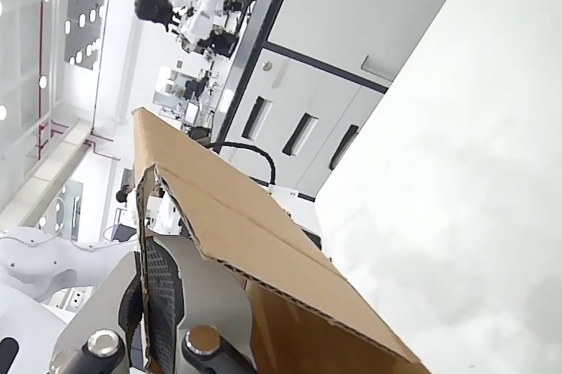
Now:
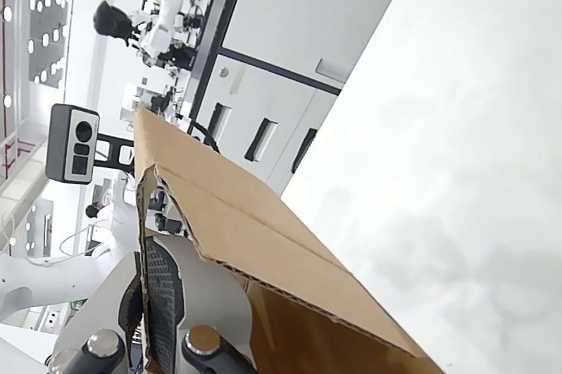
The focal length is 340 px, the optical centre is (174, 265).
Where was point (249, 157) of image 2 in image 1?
[287, 151]
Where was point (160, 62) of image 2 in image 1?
[200, 49]
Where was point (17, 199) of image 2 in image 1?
[48, 180]
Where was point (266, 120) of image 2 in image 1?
[307, 115]
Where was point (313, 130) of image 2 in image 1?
[354, 127]
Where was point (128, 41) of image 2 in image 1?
[168, 27]
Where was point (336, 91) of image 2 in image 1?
[382, 89]
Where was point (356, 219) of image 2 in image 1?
[393, 222]
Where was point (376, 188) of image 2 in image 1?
[415, 192]
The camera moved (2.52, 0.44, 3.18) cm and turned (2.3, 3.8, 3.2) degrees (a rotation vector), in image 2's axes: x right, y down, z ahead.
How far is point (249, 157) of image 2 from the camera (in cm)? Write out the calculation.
Same point in image 1: (287, 151)
Lens distortion: small
With the camera's turn undone = (287, 151) rotated by (-2.3, -3.8, -3.2) degrees = (255, 163)
Disparity in x = 255 - 249 = 6 px, too small to triangulate
Estimated depth ≈ 91.3 cm
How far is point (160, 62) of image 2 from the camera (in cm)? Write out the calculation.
Same point in image 1: (200, 49)
Lens distortion: too large to triangulate
Estimated depth ≈ 190.0 cm
